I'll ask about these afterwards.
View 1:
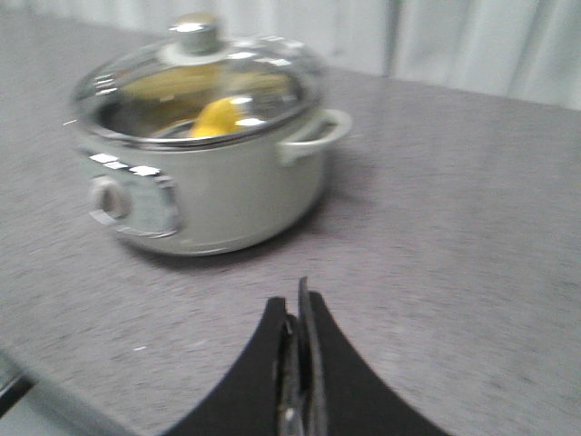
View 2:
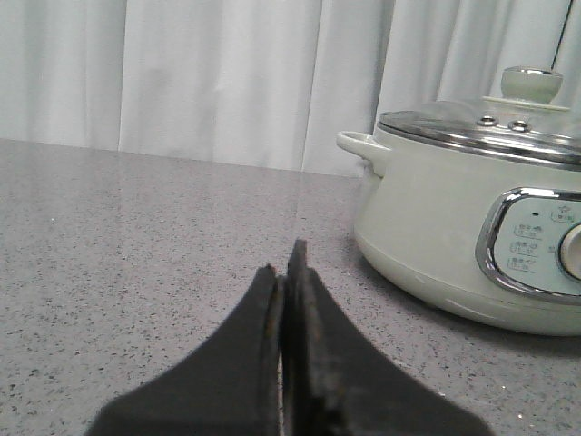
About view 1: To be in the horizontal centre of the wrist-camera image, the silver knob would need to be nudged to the right.
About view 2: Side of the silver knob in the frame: right.
